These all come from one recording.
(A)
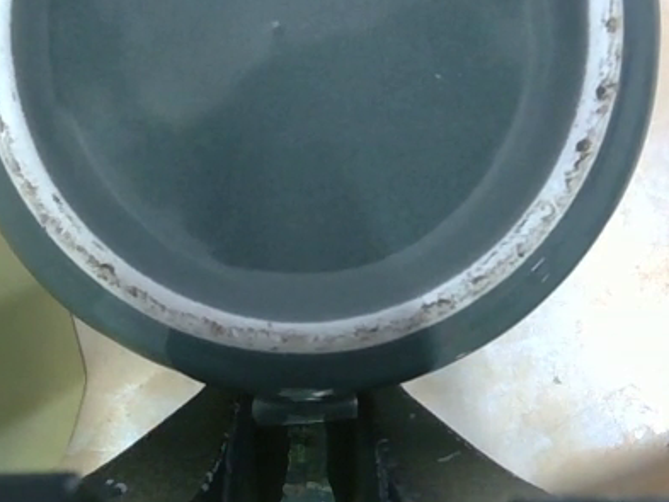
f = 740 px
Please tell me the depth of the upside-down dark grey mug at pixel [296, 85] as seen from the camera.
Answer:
97 mm
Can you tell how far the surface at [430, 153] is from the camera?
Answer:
97 mm
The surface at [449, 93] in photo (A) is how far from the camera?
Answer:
97 mm
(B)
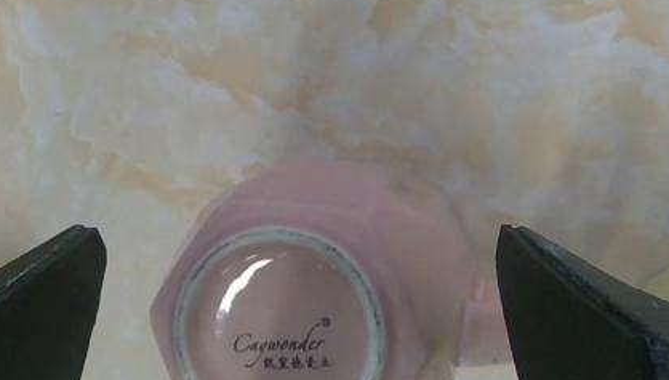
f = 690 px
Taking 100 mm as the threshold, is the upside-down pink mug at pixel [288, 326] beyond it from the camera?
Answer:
yes
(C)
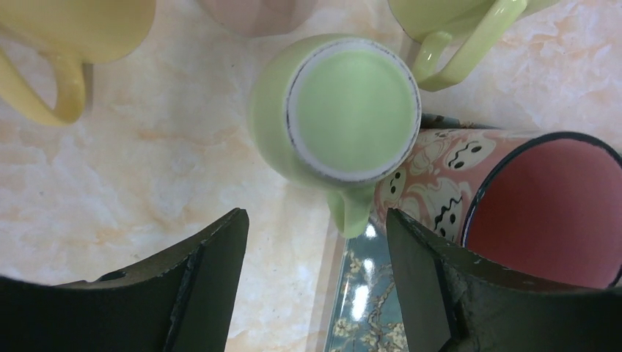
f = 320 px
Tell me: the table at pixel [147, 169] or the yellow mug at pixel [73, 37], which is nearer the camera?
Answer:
the yellow mug
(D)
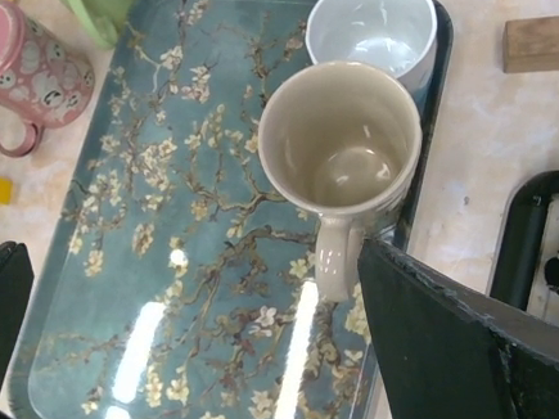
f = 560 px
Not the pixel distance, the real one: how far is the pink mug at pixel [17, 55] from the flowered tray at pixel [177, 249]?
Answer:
217 mm
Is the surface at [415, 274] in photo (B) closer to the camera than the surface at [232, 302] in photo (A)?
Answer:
no
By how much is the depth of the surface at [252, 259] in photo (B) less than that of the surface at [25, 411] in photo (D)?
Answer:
331 mm
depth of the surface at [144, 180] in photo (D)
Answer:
506 mm
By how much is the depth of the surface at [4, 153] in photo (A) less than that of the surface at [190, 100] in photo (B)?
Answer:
182 mm
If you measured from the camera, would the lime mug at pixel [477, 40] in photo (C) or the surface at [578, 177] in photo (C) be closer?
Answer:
the surface at [578, 177] in photo (C)
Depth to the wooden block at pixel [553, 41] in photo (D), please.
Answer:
418 mm
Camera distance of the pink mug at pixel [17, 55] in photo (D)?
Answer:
444 mm
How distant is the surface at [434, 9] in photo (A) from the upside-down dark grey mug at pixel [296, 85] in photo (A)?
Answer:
20 mm
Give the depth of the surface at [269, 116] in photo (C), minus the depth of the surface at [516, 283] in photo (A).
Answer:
39 mm
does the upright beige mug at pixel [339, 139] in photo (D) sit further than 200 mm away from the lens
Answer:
yes
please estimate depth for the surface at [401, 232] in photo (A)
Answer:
97 mm
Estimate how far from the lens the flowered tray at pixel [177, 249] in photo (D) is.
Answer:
482 mm
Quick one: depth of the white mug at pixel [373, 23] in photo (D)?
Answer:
433 mm
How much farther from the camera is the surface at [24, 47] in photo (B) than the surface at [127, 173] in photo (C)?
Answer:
83 mm
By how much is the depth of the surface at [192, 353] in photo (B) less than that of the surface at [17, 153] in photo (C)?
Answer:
35 mm
